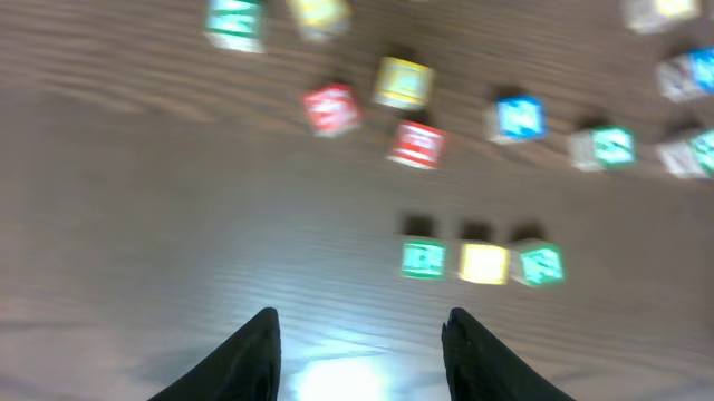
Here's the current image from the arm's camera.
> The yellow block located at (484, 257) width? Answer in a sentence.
It's about 38 millimeters across.
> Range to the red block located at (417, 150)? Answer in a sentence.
I'd estimate 282 millimeters.
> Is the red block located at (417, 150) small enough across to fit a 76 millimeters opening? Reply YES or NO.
YES
